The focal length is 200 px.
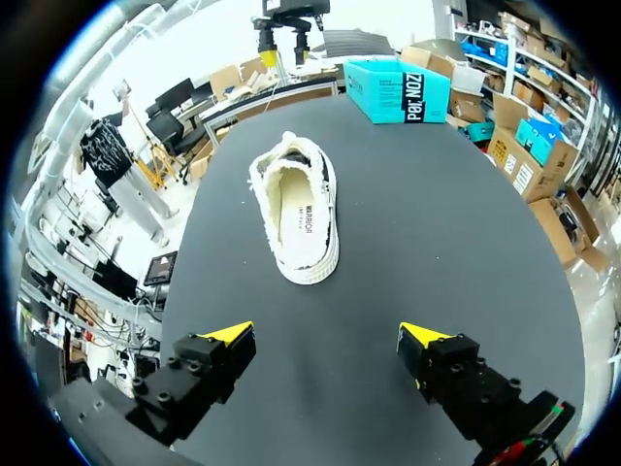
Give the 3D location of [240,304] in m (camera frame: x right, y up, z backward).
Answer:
(-0.107, -0.074, -0.241)

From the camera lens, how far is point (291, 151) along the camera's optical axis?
0.27 m

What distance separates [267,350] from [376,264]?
6.47 inches

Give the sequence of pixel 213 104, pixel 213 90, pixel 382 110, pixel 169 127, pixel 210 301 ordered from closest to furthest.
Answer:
pixel 210 301 < pixel 382 110 < pixel 213 90 < pixel 169 127 < pixel 213 104

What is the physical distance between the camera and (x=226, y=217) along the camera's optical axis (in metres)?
0.33

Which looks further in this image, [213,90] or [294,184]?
[213,90]

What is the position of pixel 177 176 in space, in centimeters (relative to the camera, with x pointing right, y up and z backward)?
(-210.5, 102.2, -224.9)

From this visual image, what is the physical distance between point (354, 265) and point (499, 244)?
227 mm

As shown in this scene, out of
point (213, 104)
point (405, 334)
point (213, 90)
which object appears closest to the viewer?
point (405, 334)

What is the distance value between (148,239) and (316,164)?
2418 millimetres

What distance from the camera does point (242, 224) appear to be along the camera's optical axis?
0.32m

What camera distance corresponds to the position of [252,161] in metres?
0.43

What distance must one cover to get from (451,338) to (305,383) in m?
0.17

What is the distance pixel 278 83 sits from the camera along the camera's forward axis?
0.99m

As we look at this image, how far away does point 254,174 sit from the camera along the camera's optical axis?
0.713 ft

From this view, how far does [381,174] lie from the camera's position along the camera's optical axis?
1.074ft

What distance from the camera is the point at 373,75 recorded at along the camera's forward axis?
12.62 inches

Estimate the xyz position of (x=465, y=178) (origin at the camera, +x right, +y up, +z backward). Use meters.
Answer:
(0.265, 0.129, -0.298)

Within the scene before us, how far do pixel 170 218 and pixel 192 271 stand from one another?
2.08m

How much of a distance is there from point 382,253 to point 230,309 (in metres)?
0.21

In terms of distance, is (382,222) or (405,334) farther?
(382,222)

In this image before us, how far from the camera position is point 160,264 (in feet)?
2.85
